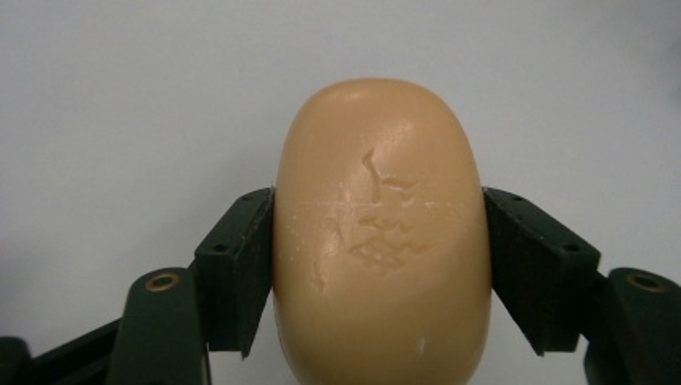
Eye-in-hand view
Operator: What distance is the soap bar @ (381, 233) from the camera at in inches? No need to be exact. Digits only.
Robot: 3
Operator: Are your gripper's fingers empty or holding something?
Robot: They are closed around an object, with one finger on each side of it.
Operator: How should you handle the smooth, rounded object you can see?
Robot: Hold it firmly but gently, as its smooth surface could slip or get marked.
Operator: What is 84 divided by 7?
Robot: 12
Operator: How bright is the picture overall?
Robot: Fairly dim, with soft light
